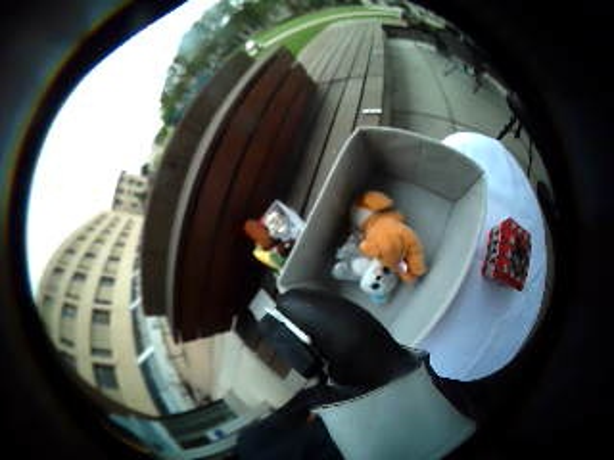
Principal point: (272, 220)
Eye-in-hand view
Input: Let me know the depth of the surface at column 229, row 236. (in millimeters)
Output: 890 mm.
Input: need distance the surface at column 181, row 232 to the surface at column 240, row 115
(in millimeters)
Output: Roughly 745 mm in a straight line.
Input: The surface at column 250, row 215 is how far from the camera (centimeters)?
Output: The surface at column 250, row 215 sits about 94.0 cm away.
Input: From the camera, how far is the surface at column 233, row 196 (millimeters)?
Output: About 848 mm from the camera.
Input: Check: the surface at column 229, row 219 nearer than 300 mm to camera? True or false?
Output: false
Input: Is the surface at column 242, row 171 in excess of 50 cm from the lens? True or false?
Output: true
